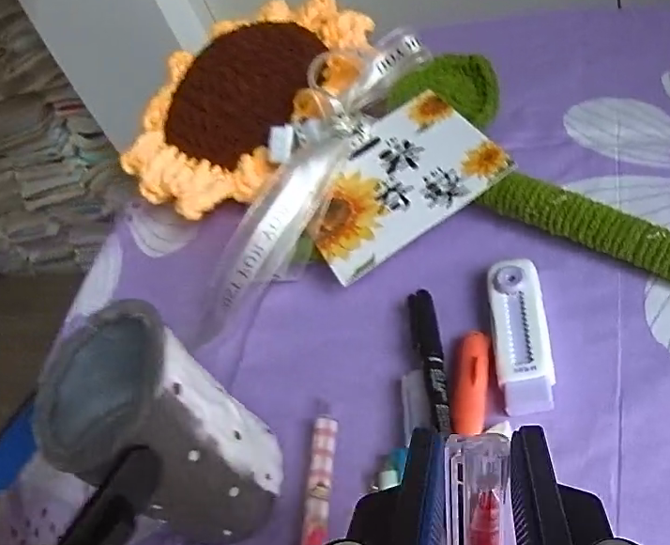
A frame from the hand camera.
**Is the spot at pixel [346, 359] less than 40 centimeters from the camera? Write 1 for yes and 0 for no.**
1

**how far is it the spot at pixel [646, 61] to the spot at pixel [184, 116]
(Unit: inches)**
approx. 12.7 inches

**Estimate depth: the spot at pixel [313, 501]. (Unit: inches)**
approx. 9.3 inches

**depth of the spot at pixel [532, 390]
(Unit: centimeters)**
approx. 22.4 centimeters

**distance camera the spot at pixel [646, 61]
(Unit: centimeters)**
approx. 34.2 centimeters

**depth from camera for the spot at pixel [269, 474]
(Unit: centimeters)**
approx. 24.6 centimeters

